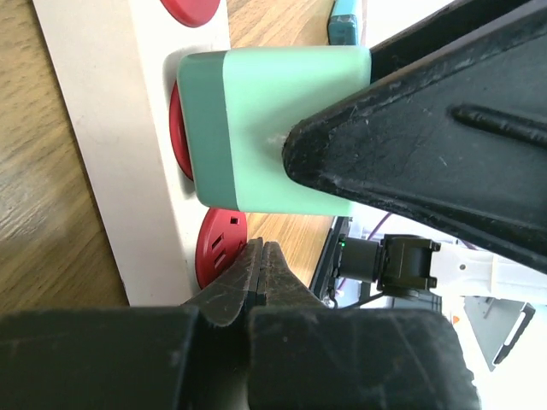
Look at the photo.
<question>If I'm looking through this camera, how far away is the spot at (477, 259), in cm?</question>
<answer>39.5 cm</answer>
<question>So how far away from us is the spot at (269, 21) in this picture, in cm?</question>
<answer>20.3 cm</answer>
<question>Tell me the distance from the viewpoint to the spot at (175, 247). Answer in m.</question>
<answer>0.097 m</answer>
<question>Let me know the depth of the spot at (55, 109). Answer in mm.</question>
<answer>89 mm</answer>
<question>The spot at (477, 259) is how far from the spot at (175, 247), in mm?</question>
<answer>404 mm</answer>
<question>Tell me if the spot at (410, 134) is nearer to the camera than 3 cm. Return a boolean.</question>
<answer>false</answer>
